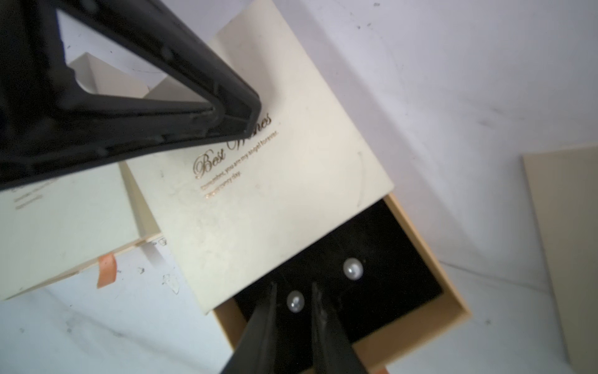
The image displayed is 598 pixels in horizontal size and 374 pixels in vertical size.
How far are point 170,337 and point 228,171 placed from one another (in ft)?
0.37

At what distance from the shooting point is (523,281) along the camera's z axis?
0.10 metres

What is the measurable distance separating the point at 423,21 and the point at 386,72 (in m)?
0.03

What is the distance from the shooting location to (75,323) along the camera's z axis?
14.2 cm

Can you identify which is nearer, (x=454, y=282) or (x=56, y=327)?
(x=454, y=282)

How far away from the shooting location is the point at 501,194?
102 mm

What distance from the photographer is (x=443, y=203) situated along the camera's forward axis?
106mm

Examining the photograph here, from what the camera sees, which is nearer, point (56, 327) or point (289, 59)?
point (289, 59)

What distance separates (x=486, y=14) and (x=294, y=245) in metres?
0.14

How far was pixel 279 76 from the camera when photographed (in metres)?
0.09

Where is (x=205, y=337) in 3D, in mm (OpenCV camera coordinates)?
(-53, 88, 126)

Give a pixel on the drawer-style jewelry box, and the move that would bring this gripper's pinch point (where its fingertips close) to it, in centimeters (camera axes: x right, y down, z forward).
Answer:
[284, 181], offset (-0.4, -5.0, -1.0)

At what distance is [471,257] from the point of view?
0.340 feet

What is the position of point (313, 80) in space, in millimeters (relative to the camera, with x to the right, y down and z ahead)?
(8, -38, 86)

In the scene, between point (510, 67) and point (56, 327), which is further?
point (56, 327)

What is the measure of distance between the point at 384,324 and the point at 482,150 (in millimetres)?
92

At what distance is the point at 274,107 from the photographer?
8.8 centimetres

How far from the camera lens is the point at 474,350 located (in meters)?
0.10
